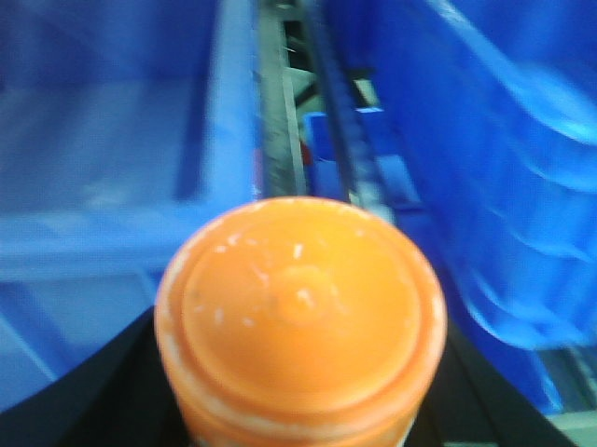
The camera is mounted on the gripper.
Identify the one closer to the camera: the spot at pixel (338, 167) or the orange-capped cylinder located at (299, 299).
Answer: The orange-capped cylinder located at (299, 299)
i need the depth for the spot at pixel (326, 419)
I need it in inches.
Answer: 2.6 inches
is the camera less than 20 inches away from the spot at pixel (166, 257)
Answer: Yep
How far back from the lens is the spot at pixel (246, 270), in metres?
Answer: 0.082 metres
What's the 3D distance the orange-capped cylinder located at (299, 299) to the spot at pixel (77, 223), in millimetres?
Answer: 124 millimetres
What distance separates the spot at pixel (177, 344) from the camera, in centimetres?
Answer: 7.5 centimetres
